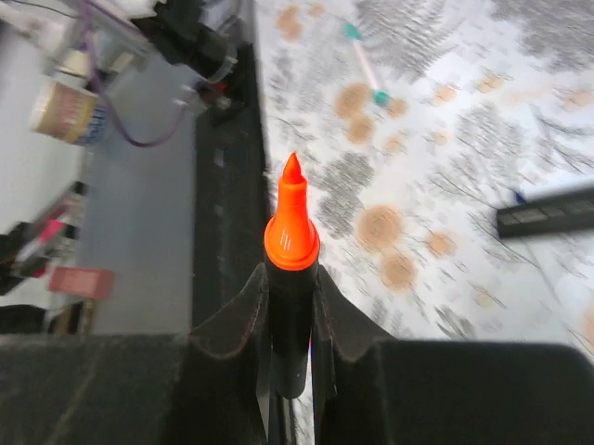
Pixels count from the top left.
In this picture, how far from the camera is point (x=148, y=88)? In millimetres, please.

678

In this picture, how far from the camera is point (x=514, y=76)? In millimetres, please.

268

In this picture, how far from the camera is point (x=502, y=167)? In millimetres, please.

254

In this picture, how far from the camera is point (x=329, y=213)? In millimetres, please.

335

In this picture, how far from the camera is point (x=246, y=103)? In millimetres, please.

467

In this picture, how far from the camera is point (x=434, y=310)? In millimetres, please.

254

